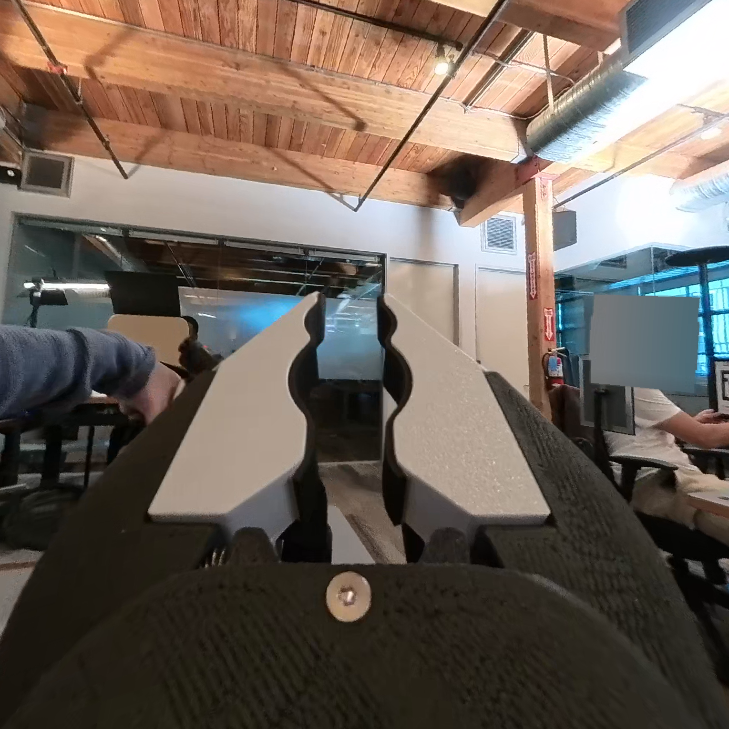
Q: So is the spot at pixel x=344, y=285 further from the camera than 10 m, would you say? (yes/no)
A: no
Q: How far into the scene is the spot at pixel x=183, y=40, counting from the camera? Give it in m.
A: ~2.58 m
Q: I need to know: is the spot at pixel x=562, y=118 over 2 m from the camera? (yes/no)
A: yes
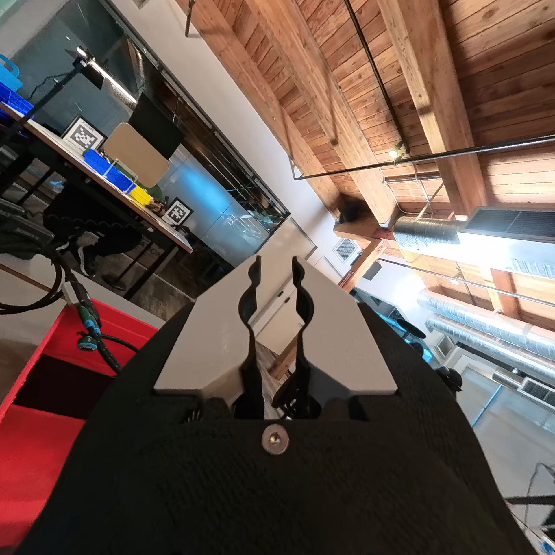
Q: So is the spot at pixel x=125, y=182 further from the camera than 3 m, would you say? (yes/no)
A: no
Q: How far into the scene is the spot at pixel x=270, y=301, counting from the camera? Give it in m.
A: ~4.90 m
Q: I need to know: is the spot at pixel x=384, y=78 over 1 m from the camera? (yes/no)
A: yes
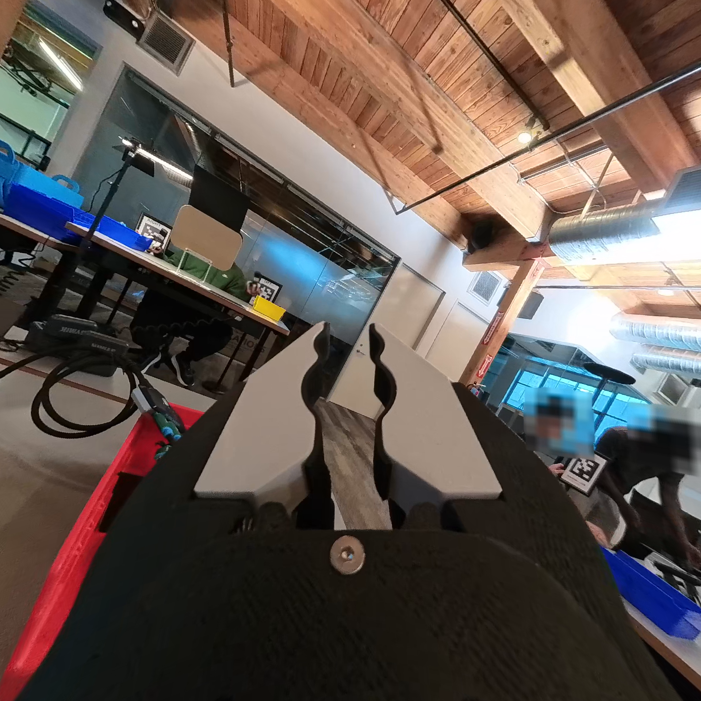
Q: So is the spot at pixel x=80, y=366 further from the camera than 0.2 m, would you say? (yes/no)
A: yes
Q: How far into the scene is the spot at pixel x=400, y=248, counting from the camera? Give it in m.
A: ~4.35 m
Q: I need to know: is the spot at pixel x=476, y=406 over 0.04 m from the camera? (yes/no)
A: yes
